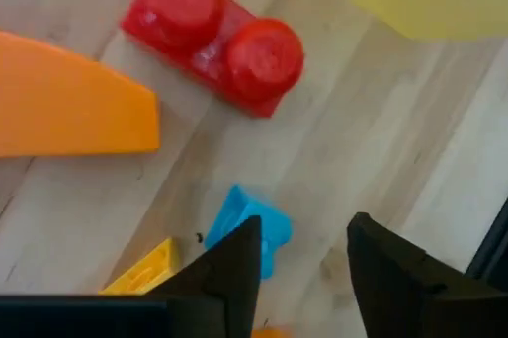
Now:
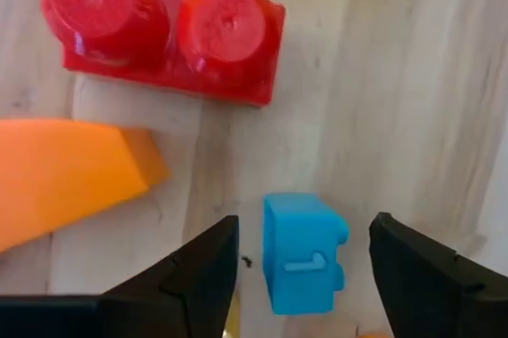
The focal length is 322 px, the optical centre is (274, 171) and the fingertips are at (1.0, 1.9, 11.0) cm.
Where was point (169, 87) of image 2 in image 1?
[200, 77]
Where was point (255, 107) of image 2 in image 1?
[251, 117]
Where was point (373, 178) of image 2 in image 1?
[321, 198]
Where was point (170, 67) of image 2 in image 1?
[207, 63]
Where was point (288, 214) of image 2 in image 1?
[255, 208]
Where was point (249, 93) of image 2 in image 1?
[257, 106]
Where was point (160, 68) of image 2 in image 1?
[200, 61]
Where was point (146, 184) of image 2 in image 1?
[158, 145]
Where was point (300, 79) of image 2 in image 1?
[293, 108]
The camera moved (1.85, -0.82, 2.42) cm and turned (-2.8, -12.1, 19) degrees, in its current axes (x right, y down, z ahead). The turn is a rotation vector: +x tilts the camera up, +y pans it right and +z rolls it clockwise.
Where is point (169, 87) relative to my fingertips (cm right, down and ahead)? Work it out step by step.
In image 1: (200, 77)
Lens distortion: small
Without the rotation = (200, 77) rotated by (2.8, 12.1, -19) degrees = (239, 81)
Parallax in x = 239 - 169 = 70 px
Pixels from centre = 239 - 274 = -35 px
Depth = (focal length · move right - pixels from centre · move ahead) / parallax = (322 · 1.85 - (-35) · 2.42) / 70 = (595.7 - (-84.7)) / 70 = 680.4 / 70 = 9.7 cm
Right of the camera = (x - centre x) · depth / focal length = (169 - 274) · 9.7 / 322 = -3.2 cm
Down from the camera = (y - centre y) · depth / focal length = (87 - 171) · 9.7 / 322 = -2.5 cm
Offset = (right, down, depth) - fingertips = (-3.2, -2.5, 9.7) - (1.0, 1.9, 11.0) = (-4.2, -4.4, -1.3) cm
Between the fingers? no
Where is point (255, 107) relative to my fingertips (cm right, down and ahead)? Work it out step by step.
In image 1: (251, 117)
Lens distortion: small
Without the rotation = (251, 117) rotated by (2.8, 12.1, -19) degrees = (299, 100)
Parallax in x = 299 - 255 = 44 px
Pixels from centre = 299 - 274 = 25 px
Depth = (focal length · move right - pixels from centre · move ahead) / parallax = (322 · 1.85 - 25 · 2.42) / 44 = (595.7 - 60.5) / 44 = 535.2 / 44 = 12.2 cm
Right of the camera = (x - centre x) · depth / focal length = (255 - 274) · 12.2 / 322 = -0.7 cm
Down from the camera = (y - centre y) · depth / focal length = (107 - 171) · 12.2 / 322 = -2.4 cm
Offset = (right, down, depth) - fingertips = (-0.7, -2.4, 12.2) - (1.0, 1.9, 11.0) = (-1.7, -4.3, 1.2) cm
Between the fingers? no
